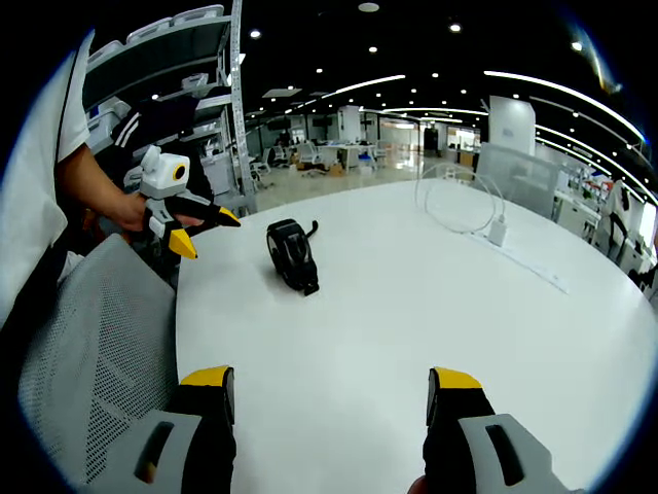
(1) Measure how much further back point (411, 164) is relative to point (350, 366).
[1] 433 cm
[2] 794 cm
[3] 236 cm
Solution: [1]
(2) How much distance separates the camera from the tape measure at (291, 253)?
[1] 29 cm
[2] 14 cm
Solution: [1]
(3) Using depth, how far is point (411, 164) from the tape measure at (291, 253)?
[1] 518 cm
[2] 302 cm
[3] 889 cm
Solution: [1]
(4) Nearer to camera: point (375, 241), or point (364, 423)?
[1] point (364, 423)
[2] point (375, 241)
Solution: [1]
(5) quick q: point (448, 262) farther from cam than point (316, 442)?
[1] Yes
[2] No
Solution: [1]
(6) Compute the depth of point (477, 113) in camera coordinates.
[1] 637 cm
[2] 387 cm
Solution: [2]
